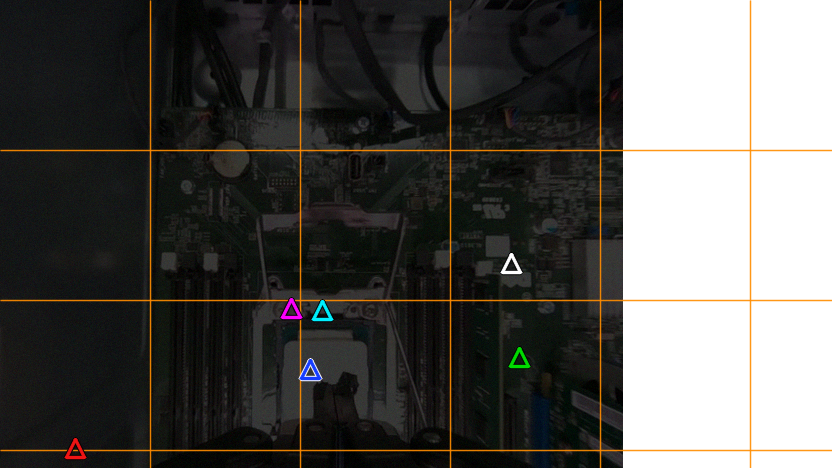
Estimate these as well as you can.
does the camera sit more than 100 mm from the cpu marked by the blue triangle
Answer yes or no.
Yes

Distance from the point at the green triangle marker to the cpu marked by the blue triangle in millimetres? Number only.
115

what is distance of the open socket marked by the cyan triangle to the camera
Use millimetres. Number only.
203

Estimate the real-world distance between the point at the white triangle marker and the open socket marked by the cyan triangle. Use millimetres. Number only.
108

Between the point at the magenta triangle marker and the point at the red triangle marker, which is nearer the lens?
point at the red triangle marker

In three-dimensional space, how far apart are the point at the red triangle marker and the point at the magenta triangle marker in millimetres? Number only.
107

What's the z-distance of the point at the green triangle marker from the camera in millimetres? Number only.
210

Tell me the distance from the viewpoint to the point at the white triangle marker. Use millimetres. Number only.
212

